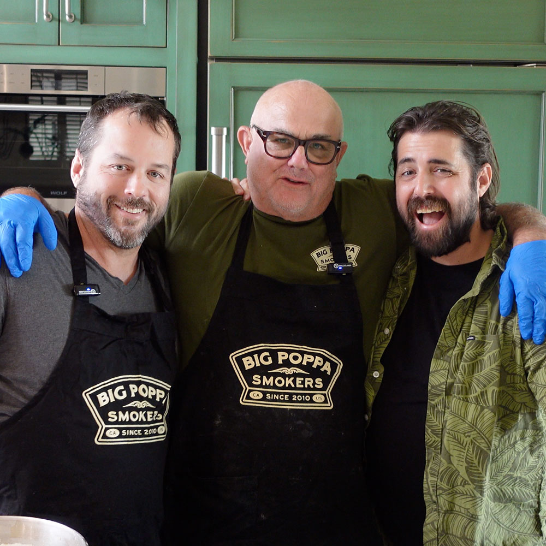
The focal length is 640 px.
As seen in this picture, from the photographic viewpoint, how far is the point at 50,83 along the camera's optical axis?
200 cm

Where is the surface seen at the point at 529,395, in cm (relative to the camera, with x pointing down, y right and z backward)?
(21, 44, -111)

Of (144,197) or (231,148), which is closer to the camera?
(144,197)

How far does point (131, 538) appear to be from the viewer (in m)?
1.08

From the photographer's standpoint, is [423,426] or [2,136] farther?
[2,136]

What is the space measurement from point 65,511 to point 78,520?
0.08ft

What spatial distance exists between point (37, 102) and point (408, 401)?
1495 mm

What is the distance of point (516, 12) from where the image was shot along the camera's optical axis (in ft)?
6.56

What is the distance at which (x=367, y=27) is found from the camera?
2.00 metres

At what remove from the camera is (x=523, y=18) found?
2006 millimetres

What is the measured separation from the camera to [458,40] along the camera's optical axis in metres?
2.01

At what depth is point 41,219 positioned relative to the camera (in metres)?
1.09

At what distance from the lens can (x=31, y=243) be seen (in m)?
1.05

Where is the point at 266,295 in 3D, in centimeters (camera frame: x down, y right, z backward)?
(5, -1, -129)

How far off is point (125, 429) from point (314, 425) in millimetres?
360

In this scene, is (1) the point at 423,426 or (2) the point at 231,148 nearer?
(1) the point at 423,426

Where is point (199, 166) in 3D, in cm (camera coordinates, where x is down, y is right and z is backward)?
(-35, -24, -209)

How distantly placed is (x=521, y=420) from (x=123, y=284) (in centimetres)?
75

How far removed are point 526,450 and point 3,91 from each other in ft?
5.83

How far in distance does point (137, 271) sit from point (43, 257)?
20 cm

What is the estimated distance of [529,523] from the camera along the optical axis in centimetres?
108
